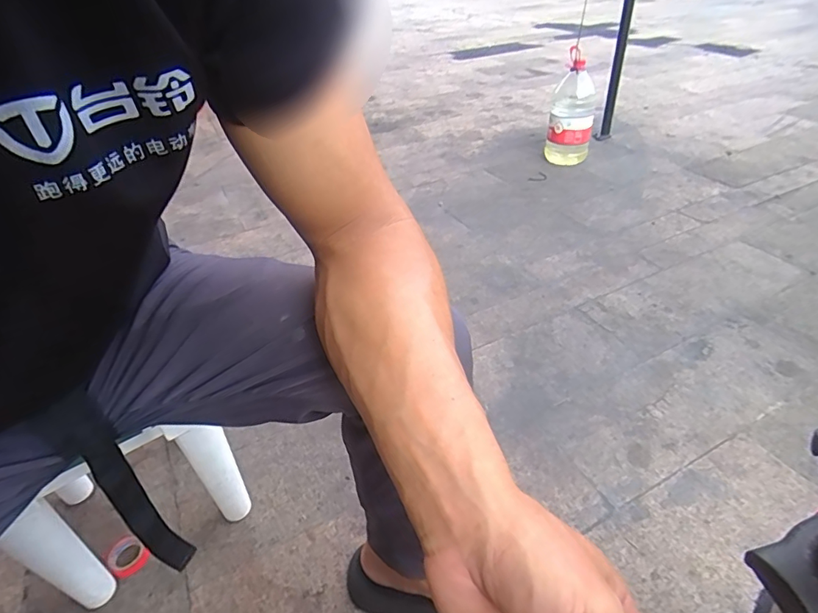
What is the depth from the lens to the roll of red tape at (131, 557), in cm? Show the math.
Opposite edges: (110, 572), (142, 543)
Physical span parallel to the image plane ~ 6.1 cm
Span in pixels = sqrt((142 - 110)**2 + (572 - 543)**2) = 43 px
Focal length ~ 470 px
Distance from the camera = focal length * physical span / span in pixels = 470 * 6.1 / 43 = 66.7 cm
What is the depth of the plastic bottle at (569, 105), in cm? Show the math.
Opposite edges: (580, 58), (563, 166)
Physical span parallel to the image plane ~ 39.1 cm
Span in pixels = sqrt((580 - 563)**2 + (166 - 58)**2) = 109 px
Distance from the camera = focal length * physical span / span in pixels = 470 * 39.1 / 109 = 168.6 cm
